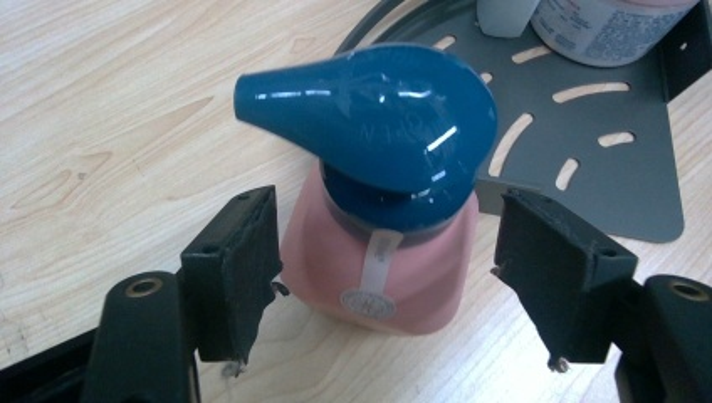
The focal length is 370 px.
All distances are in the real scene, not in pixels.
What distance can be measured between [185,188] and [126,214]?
0.036 metres

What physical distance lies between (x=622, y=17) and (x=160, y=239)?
302 mm

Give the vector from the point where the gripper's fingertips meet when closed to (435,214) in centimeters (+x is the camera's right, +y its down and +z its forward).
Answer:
(0.8, -0.5, -3.1)

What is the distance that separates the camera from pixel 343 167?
7.2 centimetres

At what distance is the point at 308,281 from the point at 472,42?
22.7 centimetres

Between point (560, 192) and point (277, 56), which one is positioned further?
point (277, 56)

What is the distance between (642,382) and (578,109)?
223 mm

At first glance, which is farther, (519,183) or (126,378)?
(519,183)

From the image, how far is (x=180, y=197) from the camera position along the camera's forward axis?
21.8 centimetres

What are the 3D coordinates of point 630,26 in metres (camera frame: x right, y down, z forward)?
(0.166, -0.107, 0.219)

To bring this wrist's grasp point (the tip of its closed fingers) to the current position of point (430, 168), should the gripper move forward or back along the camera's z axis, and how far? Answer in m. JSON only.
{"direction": "back", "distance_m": 0.040}

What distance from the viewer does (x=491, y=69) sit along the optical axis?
0.253 metres

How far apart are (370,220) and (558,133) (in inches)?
8.02

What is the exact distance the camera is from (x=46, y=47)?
0.849ft

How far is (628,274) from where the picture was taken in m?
0.069

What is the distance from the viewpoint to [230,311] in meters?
0.071

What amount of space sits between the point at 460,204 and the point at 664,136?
235 millimetres

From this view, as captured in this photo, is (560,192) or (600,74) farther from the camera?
(600,74)

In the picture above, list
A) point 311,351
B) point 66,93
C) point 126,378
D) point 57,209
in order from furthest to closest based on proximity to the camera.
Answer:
point 66,93
point 57,209
point 311,351
point 126,378

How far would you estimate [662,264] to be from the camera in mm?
205

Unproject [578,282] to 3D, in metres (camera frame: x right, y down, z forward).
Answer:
(0.044, 0.016, 0.072)

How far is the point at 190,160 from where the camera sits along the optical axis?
227 mm

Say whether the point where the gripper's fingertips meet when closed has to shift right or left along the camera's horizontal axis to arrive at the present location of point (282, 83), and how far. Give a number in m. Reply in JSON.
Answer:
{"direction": "left", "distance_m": 0.023}

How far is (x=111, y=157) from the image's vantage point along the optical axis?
22.7cm

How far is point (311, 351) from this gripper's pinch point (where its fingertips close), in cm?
10.6

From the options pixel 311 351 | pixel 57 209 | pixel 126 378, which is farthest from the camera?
pixel 57 209

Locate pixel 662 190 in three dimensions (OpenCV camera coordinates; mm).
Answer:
(186, -7, 220)
